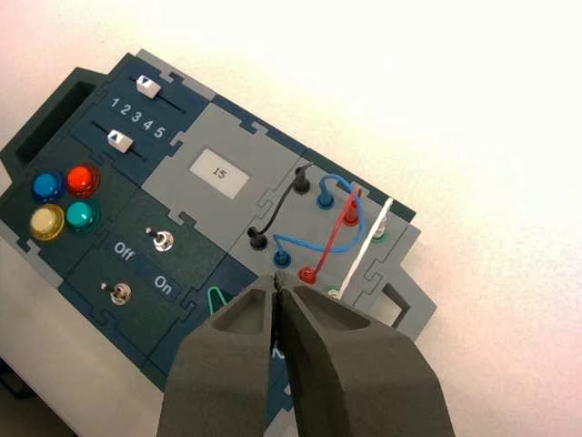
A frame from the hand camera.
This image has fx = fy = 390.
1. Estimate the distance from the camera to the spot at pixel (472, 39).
Roughly 44.6 centimetres
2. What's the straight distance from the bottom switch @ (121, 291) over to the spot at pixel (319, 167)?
Roughly 18.9 centimetres
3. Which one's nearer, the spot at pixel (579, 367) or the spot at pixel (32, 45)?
The spot at pixel (579, 367)
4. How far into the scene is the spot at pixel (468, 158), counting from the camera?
Roughly 40.4 centimetres
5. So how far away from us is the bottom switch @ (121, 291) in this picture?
Roughly 29.9 centimetres
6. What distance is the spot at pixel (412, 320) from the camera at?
Roughly 28.1 centimetres
